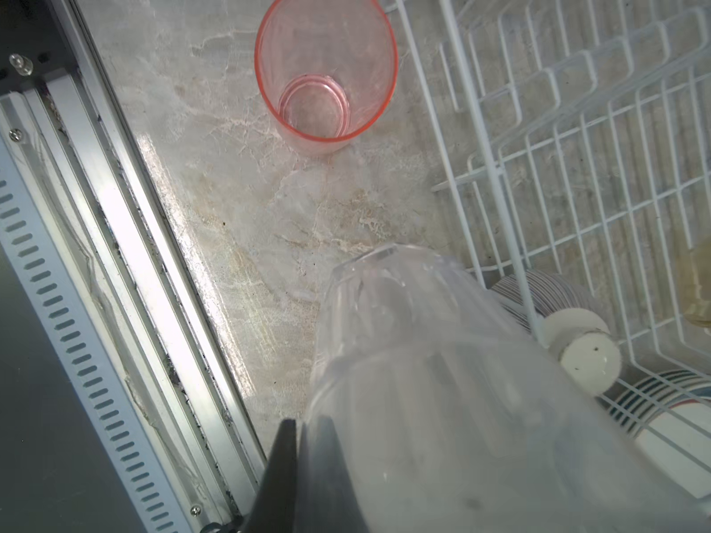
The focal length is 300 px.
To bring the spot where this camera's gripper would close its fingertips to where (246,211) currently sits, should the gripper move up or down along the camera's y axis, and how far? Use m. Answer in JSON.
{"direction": "up", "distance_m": 0.096}

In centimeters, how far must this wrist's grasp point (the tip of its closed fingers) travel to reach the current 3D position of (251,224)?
20.0

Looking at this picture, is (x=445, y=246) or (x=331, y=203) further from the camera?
(x=445, y=246)

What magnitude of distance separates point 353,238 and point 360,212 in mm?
23

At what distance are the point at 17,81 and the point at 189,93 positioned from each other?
132mm

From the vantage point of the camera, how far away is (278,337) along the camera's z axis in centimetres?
27.4

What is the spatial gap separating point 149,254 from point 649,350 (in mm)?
505

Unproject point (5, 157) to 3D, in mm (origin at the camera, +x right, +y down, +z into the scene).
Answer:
(-288, -85, 200)

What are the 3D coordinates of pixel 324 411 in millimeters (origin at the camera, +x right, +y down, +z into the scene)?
(-11, 44, 98)

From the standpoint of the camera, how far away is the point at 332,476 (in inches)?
2.71

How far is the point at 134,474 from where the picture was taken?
25.3cm

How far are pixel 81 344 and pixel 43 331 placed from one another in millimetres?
34

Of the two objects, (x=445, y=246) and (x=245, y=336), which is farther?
(x=445, y=246)

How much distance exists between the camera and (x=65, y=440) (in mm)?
235

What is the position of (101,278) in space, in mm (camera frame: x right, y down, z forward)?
(-223, 10, 229)

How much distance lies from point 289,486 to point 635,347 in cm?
42.2

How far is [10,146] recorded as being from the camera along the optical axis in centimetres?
20.0

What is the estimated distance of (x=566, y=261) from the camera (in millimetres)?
333

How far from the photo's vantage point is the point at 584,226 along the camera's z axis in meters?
0.333

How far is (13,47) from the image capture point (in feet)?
0.626

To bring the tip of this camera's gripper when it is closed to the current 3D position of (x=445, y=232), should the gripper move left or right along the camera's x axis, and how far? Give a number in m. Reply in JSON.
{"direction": "right", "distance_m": 0.098}

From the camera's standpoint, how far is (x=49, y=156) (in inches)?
8.24

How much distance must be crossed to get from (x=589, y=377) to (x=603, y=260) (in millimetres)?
140

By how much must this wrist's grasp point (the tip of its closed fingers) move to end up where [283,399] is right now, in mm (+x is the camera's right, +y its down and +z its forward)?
(-54, 70, 189)
